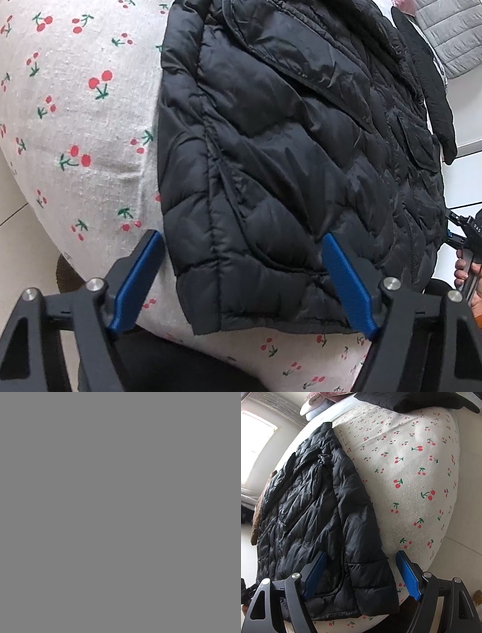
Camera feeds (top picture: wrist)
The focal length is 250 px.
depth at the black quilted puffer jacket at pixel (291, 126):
15.1 centimetres
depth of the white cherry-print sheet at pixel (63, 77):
10.3 centimetres
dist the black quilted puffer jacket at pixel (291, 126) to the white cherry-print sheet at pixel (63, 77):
14.6 centimetres
